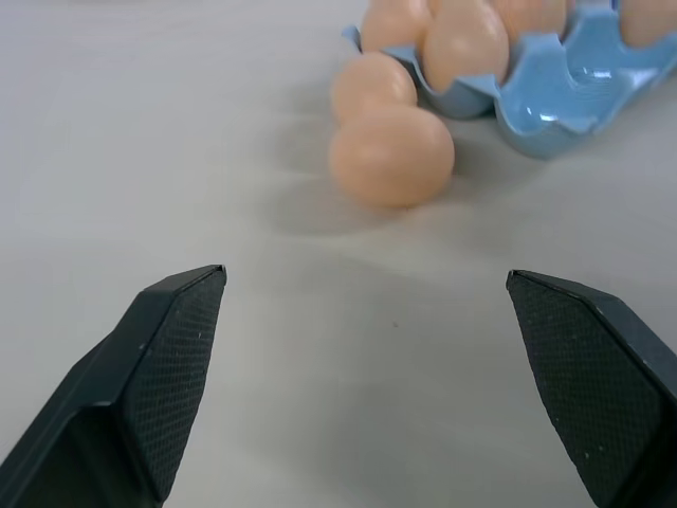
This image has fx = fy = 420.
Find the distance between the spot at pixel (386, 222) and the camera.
approx. 6.6 in
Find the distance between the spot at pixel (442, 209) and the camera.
approx. 6.7 in
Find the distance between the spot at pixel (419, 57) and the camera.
approx. 7.8 in
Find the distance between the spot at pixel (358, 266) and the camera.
approx. 6.0 in
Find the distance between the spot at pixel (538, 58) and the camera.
approx. 6.8 in
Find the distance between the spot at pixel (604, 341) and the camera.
approx. 2.7 in
